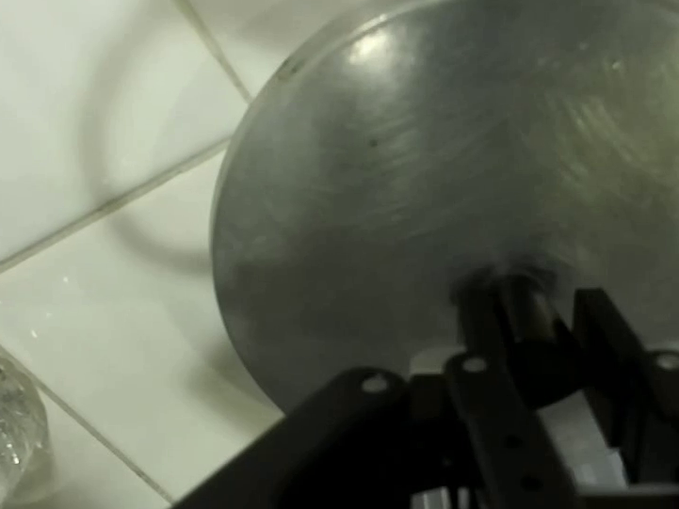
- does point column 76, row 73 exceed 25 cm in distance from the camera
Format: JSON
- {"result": false}
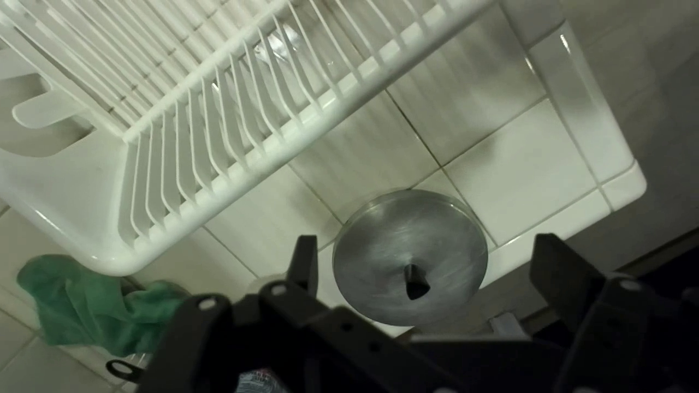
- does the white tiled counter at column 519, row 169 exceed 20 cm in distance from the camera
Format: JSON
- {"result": true}
